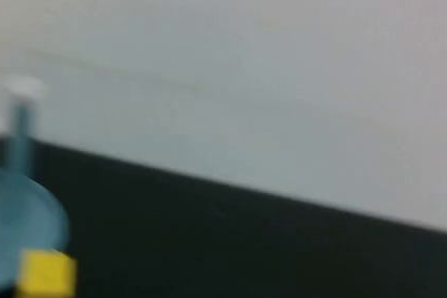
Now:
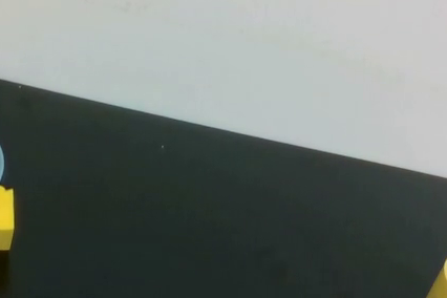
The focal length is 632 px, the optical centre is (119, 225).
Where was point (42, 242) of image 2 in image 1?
out of view
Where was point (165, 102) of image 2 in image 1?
[214, 168]
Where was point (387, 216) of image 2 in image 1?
[438, 286]
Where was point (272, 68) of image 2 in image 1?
[320, 138]
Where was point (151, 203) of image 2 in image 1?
[200, 269]
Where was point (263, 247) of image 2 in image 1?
out of view
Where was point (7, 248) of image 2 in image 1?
out of view
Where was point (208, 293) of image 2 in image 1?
out of view
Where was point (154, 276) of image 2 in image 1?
out of view
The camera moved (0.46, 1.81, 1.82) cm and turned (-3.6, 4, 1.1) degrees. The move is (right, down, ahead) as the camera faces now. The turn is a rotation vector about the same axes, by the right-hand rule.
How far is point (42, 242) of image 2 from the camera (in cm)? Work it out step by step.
Same point in image 1: out of view, so can't triangulate
Estimated depth ≈ 39.3 cm
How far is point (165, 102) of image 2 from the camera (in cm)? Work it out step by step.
Same point in image 1: (214, 168)
Lens distortion: small
Without the rotation = (214, 168) rotated by (3.6, -4, -1.1) degrees = (168, 127)
Disparity in y = 127 - 102 = 25 px
Pixels from centre = 127 - 225 = -98 px
Depth = (focal length * move down - pixels from centre * move ahead) / disparity = (632 * 1.81 - (-98) * 1.82) / 25 = (1143.92 - (-178.36)) / 25 = 1322.28 / 25 = 52.9 cm
